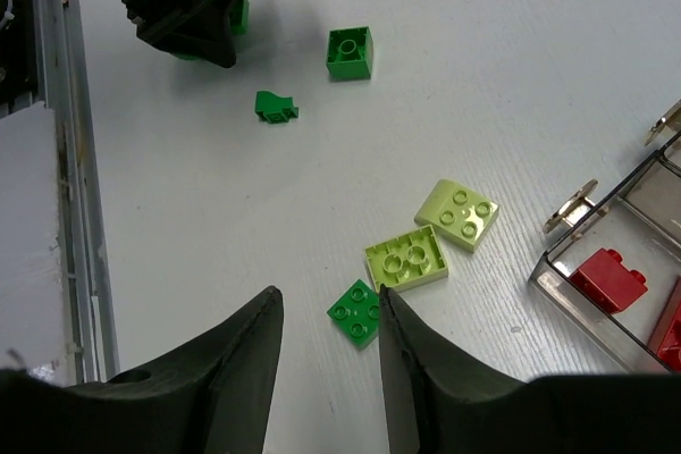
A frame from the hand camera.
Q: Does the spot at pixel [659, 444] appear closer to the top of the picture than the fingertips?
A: No.
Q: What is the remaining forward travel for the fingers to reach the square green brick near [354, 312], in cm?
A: About 6.8 centimetres.
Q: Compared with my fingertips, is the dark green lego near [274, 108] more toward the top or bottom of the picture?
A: Top.
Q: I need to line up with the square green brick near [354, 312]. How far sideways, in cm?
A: 1.0 centimetres right.
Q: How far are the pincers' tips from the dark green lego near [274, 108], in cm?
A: About 24.4 centimetres.
